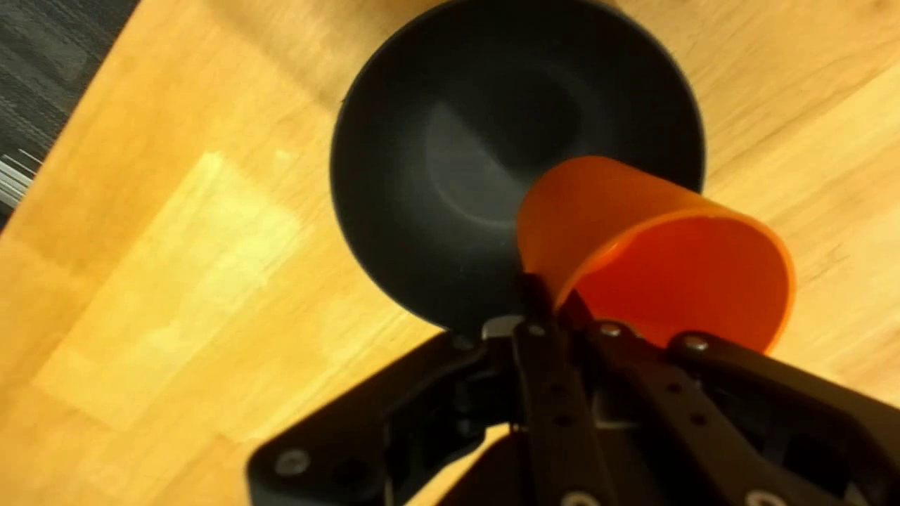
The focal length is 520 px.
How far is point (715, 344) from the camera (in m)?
0.120
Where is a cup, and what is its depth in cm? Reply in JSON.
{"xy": [673, 266], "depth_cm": 21.1}
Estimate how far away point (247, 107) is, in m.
0.292
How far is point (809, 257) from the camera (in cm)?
32.1
